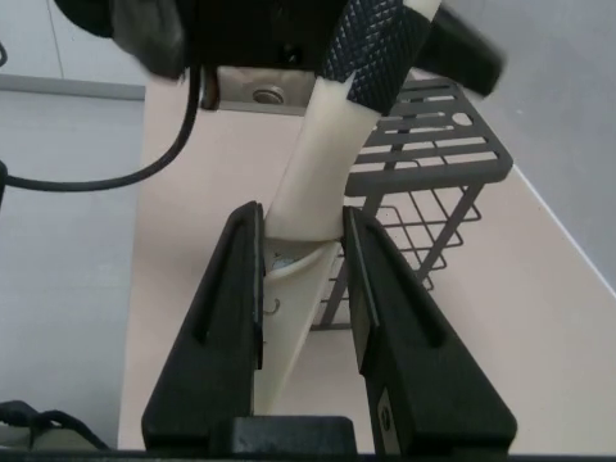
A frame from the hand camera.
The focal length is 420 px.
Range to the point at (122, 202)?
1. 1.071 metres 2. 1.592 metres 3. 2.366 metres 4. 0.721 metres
2. 1.592 metres

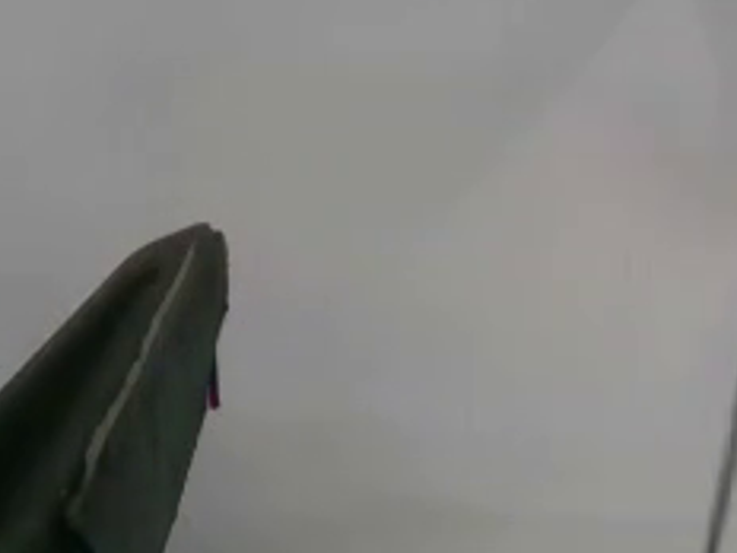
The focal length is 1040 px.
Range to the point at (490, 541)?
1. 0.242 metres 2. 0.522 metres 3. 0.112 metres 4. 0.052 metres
2. 0.522 metres

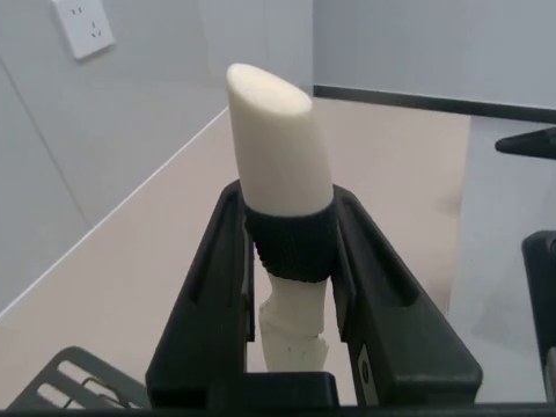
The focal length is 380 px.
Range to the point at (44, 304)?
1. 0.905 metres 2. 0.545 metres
2. 0.545 metres

